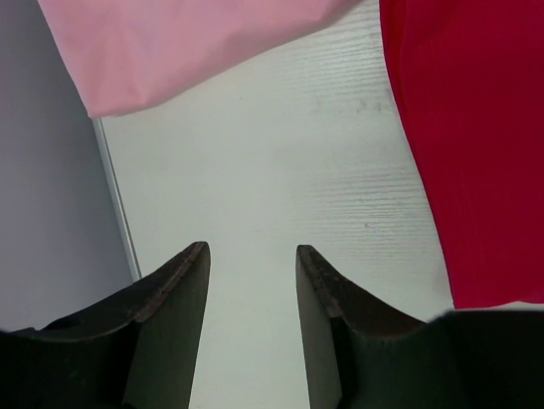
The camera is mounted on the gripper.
<question>which of the spot at x=43, y=267 and the soft pale pink t-shirt at x=191, y=21 does the camera see from farther away</question>
<answer>the spot at x=43, y=267</answer>
<question>which of the spot at x=284, y=93 and the spot at x=111, y=258 does the camera see from farther away</question>
<answer>the spot at x=111, y=258</answer>
<question>which of the spot at x=179, y=224 and the spot at x=110, y=63 does the camera see from farther away</question>
<answer>the spot at x=179, y=224</answer>
<question>which of the spot at x=366, y=335 and the spot at x=457, y=207 does the camera see from farther away</question>
<answer>the spot at x=457, y=207</answer>
<question>How far is the spot at x=366, y=335 to the spot at x=43, y=267?</question>
<answer>15in</answer>
<question>Length of the straight line joining the soft pale pink t-shirt at x=191, y=21 and the spot at x=284, y=93?</question>
<answer>3in</answer>
<question>Estimate the distance that separates the spot at x=457, y=207 and the spot at x=111, y=258.</question>
<answer>13in</answer>
